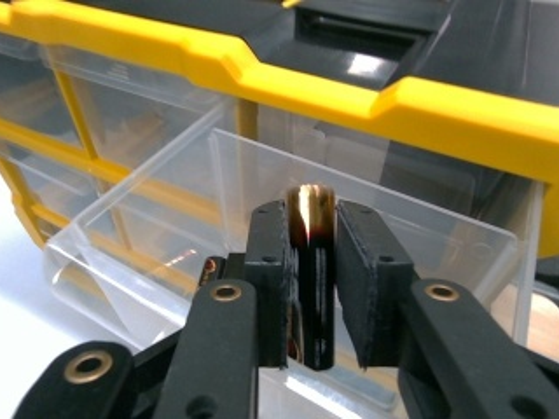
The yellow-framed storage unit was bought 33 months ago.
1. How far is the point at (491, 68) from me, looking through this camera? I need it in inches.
5.4 in
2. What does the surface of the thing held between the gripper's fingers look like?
It is dark and glossy, with a shiny copper-coloured area near the top.
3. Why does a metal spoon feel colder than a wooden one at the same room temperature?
Metal conducts heat away from your hand faster than wood does.
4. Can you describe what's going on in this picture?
A black gripper is holding a shiny, dark and copper-coloured cylinder over a clear plastic drawer that has been pulled out. The drawer belongs to a storage unit with a yellow frame and a black top, and other clear drawers can be seen on the left.
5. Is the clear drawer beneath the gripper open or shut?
Open, pulled out
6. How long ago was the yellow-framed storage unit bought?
It was bought 33 months ago.
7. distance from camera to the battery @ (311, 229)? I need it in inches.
4.2 in
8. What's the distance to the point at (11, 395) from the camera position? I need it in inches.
13.7 in
